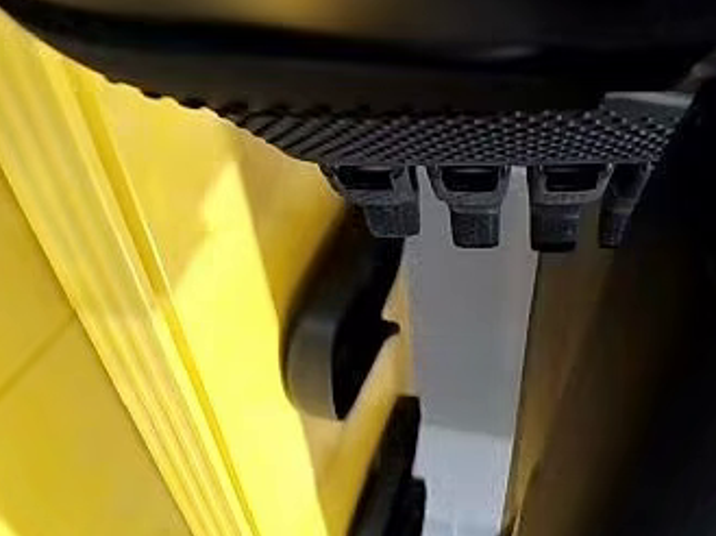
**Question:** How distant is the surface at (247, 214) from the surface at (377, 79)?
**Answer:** Roughly 36.9 cm.

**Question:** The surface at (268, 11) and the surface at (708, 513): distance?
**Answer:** Roughly 6.4 cm.

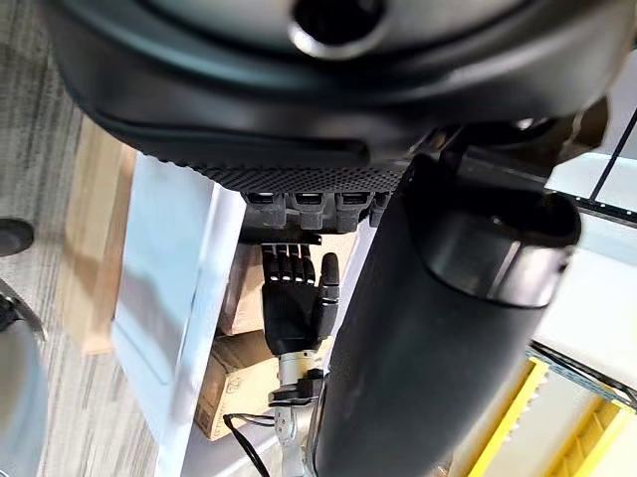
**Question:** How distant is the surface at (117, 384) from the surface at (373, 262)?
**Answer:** Roughly 98.0 cm.

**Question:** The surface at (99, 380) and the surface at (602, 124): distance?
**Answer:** Roughly 99.6 cm.

